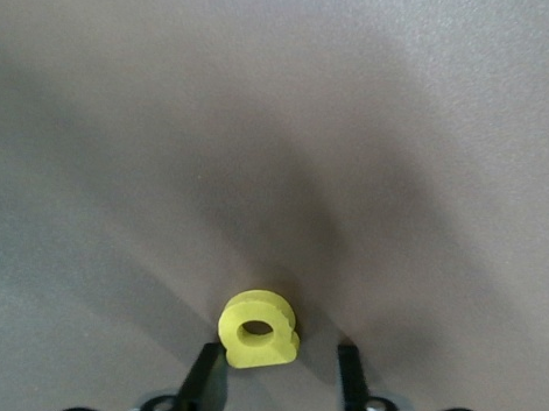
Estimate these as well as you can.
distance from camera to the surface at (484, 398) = 0.154 meters
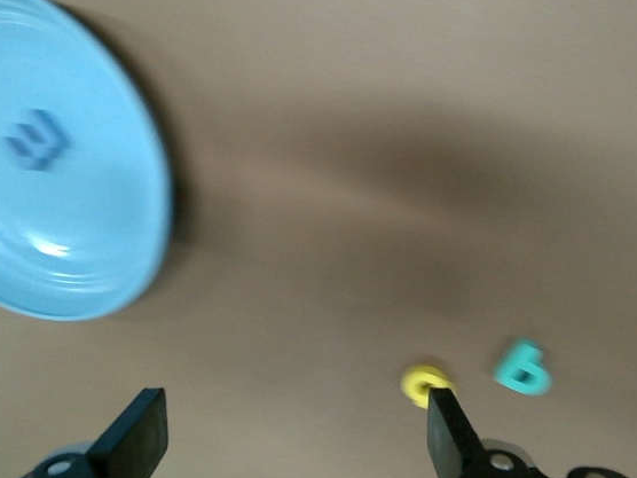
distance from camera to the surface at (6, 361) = 0.362 meters
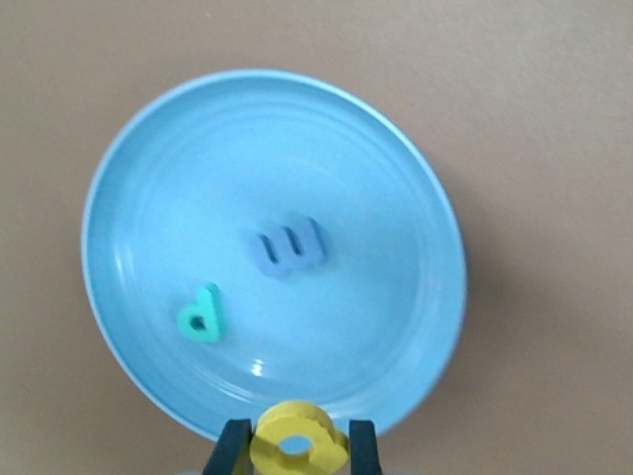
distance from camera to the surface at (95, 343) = 0.328 meters
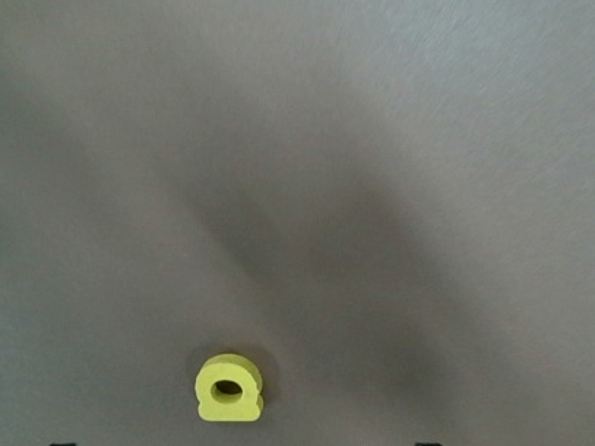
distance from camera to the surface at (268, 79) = 0.185 meters
